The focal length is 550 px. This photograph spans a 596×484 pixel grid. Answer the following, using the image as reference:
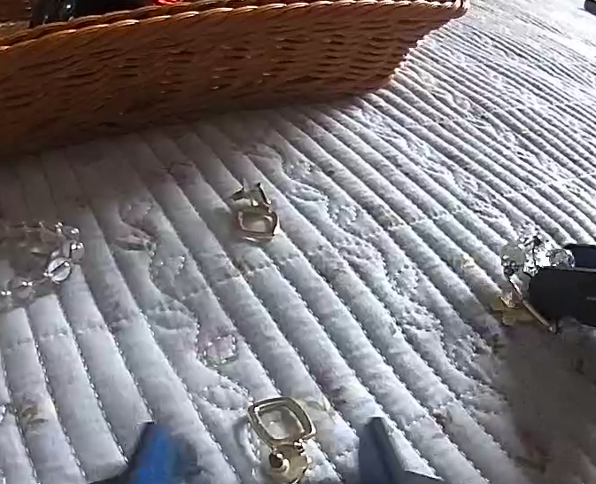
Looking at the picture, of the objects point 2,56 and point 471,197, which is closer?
point 2,56

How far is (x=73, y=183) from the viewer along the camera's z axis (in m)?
0.193

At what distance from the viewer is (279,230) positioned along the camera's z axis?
7.18 inches

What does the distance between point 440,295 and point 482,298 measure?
0.049 feet

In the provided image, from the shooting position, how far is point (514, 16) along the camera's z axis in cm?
52.3

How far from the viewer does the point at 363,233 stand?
7.36 inches

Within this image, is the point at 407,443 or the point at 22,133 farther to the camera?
the point at 22,133

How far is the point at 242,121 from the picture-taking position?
0.785 ft

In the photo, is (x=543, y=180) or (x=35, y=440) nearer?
(x=35, y=440)

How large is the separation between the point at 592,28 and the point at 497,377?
0.623m

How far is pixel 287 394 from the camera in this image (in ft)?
0.442

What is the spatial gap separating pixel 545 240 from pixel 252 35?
0.447 ft

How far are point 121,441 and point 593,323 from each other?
0.447ft

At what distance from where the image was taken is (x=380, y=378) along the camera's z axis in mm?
143

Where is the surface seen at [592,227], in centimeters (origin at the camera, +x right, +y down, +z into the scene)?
(12.6, -0.9, 21.1)

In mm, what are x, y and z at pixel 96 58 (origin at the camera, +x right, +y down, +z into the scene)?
(-68, -65, 173)

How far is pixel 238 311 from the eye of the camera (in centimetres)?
15.4

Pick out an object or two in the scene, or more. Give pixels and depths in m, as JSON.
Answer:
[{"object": "bed", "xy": [356, 266], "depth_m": 0.174}, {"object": "wicker basket", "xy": [143, 62], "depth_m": 0.187}, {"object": "gold-framed earring", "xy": [279, 441], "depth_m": 0.123}]
